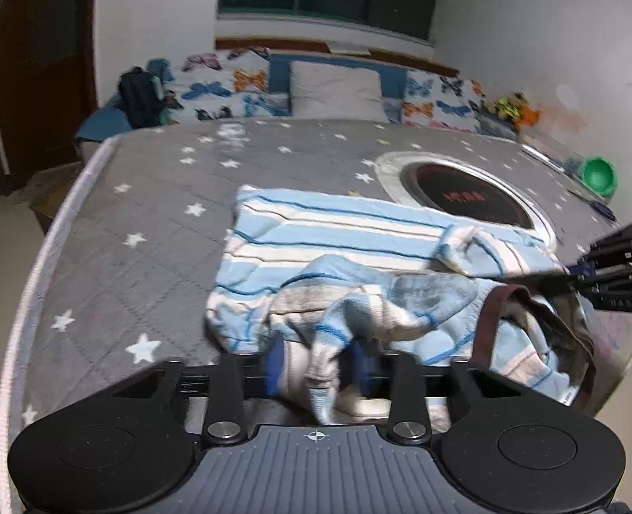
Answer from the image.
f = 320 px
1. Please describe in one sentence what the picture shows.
A black gripper is positioned before a crumpled blue and white striped garment on a grey surface patterned with white stars, with cushions and a wall in the background.
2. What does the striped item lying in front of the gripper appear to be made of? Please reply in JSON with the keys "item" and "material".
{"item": "striped garment", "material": "fabric"}
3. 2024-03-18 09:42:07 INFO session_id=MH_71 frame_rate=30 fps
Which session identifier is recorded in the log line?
The session identifier is MH_71.
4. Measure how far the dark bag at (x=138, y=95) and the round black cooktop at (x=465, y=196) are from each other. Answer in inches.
Measured point to point, the dark bag at (x=138, y=95) and the round black cooktop at (x=465, y=196) are 50.5 inches apart.
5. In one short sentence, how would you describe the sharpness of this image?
The image is somewhat soft, with fine details appearing slightly smeared.
